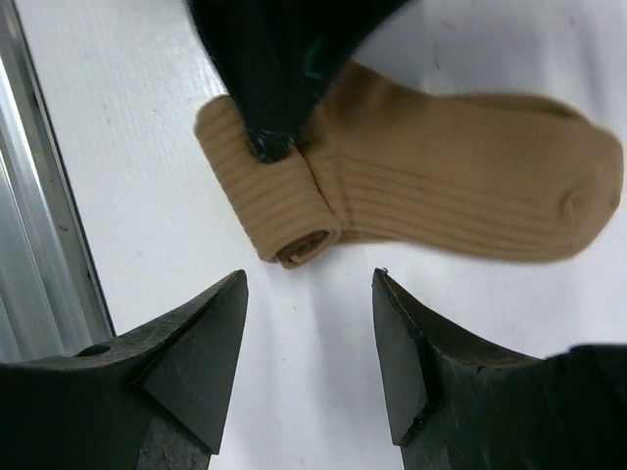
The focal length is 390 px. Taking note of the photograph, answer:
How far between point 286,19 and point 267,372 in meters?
0.183

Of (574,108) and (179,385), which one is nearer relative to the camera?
(179,385)

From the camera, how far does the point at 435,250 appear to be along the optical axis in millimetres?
208

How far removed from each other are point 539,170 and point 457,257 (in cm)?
6.0

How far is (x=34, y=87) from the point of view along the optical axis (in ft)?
0.708

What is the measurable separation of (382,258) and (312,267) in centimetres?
3.9

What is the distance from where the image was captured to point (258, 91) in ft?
0.514

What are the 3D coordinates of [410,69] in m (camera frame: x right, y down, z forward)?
(0.046, -0.085, 0.198)

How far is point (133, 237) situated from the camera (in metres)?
0.222

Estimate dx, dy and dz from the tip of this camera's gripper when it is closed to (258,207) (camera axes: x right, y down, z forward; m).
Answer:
(-0.025, -0.031, 0.032)

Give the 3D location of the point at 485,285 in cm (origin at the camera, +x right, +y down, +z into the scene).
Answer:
(8.9, 2.8, 20.8)

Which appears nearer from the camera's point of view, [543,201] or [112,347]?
[112,347]

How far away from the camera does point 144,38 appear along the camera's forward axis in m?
0.207

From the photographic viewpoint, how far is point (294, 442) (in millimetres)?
230

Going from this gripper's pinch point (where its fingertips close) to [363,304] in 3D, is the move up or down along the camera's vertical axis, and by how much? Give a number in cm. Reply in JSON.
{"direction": "down", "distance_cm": 2.1}

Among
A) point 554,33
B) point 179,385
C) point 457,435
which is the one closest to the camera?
point 457,435

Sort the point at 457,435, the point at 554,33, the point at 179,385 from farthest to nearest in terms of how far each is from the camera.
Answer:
1. the point at 554,33
2. the point at 179,385
3. the point at 457,435

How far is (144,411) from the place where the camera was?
0.067 m

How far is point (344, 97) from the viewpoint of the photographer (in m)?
0.196

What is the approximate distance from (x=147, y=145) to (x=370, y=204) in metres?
0.129

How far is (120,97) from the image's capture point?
0.697ft

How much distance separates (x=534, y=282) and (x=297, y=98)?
0.157 meters

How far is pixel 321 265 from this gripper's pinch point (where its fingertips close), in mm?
66

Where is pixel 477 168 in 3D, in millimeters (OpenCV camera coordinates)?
(79, -33, 195)

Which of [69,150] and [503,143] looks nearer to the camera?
[503,143]

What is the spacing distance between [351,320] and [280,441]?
0.288ft

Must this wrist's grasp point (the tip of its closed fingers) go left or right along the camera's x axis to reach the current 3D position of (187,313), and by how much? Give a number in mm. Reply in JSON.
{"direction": "left", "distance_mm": 30}
